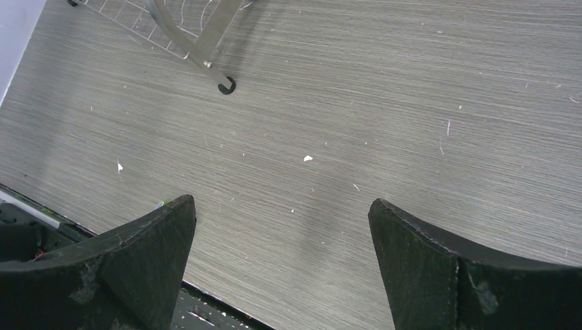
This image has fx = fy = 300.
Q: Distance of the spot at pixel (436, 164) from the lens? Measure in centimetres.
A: 30.6 centimetres
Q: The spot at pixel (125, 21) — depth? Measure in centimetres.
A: 48.1 centimetres
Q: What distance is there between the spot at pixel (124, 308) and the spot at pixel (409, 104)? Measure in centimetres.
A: 32.1 centimetres
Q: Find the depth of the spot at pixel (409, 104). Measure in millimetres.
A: 325 millimetres
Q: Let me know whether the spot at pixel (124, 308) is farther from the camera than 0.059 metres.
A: Yes
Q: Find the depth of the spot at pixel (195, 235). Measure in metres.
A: 0.373 metres
